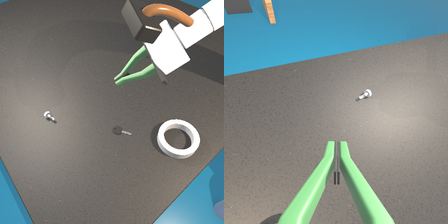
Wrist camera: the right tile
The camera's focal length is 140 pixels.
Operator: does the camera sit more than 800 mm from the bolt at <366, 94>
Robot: No
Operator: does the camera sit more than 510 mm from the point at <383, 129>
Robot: No
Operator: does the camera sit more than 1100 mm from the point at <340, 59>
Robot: No
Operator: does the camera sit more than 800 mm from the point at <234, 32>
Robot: Yes
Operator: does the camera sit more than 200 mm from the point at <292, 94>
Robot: Yes
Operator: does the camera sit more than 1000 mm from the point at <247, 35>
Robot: Yes
